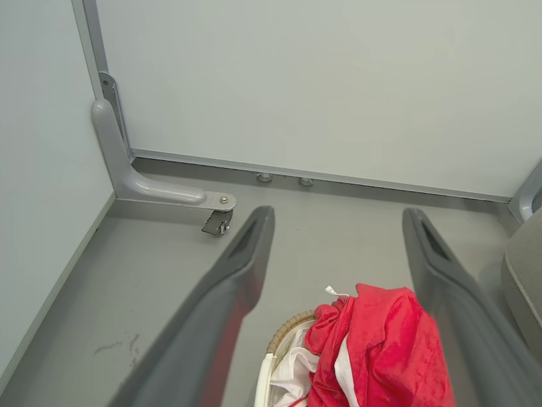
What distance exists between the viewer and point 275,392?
1.243 feet

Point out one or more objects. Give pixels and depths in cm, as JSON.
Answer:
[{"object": "clothing", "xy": [382, 360], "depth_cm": 35.3}]

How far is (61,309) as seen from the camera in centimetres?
55.4

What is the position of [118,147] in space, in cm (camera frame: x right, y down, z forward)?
(-24.9, -9.3, 57.3)

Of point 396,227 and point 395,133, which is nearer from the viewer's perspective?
point 395,133

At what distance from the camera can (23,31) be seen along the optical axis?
36.2 cm

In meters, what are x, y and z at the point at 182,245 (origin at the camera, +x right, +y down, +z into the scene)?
(-0.167, 0.082, 0.659)

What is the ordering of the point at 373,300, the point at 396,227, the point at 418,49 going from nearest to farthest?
the point at 373,300 → the point at 418,49 → the point at 396,227

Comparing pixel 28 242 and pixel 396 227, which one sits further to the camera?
pixel 396 227

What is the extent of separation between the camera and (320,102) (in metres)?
0.623

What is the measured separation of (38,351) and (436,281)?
602 millimetres

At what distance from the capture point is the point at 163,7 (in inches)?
21.03

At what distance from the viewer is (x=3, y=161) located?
1.206ft

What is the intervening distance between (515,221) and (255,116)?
73.4cm

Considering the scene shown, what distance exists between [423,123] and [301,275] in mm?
410

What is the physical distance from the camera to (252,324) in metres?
0.548

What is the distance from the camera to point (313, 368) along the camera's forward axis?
1.230ft

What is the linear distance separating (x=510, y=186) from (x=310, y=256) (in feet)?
1.855
